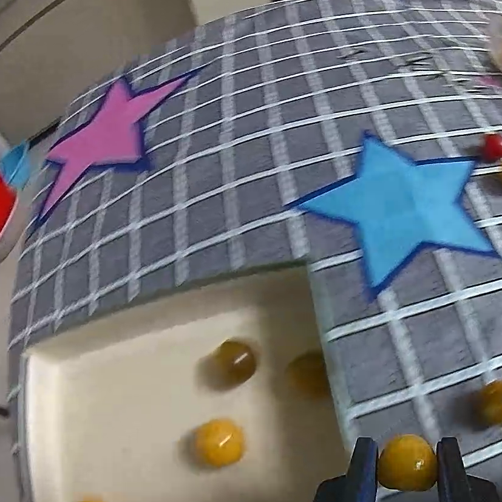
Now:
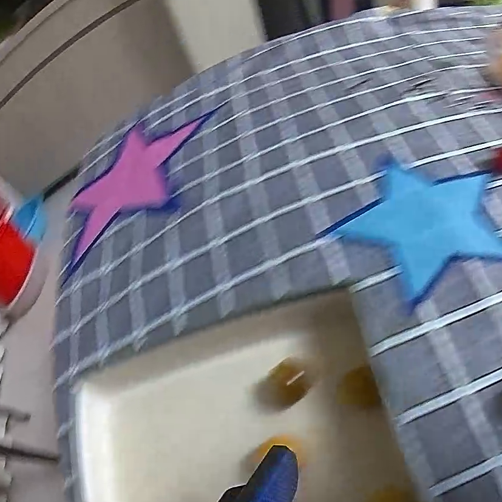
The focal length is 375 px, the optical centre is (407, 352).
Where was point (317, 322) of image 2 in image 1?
[271, 300]
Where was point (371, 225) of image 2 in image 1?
[339, 202]
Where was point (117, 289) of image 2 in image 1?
[78, 248]
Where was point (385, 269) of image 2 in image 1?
[348, 251]
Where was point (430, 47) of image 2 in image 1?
[435, 25]
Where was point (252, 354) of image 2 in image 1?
[202, 328]
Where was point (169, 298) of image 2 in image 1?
[129, 262]
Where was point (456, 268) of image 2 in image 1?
[425, 257]
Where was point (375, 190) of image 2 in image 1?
[349, 166]
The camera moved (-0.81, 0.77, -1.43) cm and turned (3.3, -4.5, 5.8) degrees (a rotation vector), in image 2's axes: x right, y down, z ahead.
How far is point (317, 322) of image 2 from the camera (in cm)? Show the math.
Match in image 1: (271, 300)
Lens distortion: too large to triangulate
Depth by eye ≈ 21.7 cm
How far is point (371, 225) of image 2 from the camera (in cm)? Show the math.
Match in image 1: (339, 202)
Lens distortion: too large to triangulate
Depth by eye ≈ 24.5 cm
